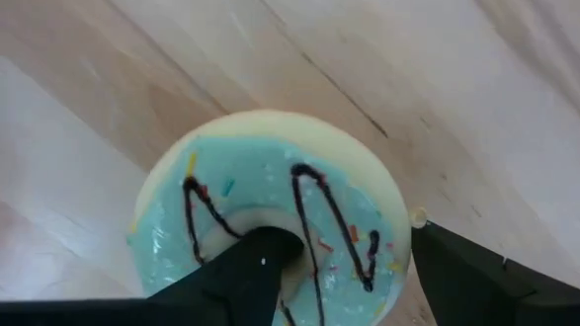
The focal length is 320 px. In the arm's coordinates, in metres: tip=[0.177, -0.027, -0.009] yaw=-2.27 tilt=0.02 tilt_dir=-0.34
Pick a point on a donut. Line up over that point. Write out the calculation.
Donut: at (267, 168)
Spot straight below the gripper: (348, 231)
Offset right in the picture ≈ -0.022 m
Offset up in the picture ≈ 0.030 m
Picture right, in the arm's axes = (cos(yaw), sin(yaw)) = (cos(-2.27), sin(-2.27)) = (-0.644, -0.765)
Picture up, in the arm's axes = (-sin(yaw), cos(yaw)) = (0.765, -0.644)
Move = offset right × picture right + offset up × picture up = -0.022 × (-0.644, -0.765) + 0.030 × (0.765, -0.644) = (0.037, -0.002) m
Target = tip + move = (0.177, -0.027) + (0.037, -0.002) = (0.214, -0.029) m
Distance to move = √(0.037² + (-0.002)²) = 0.037 m
Lined up before moving (within 0.02 m)? 0.037 ≥ 0.02, so no
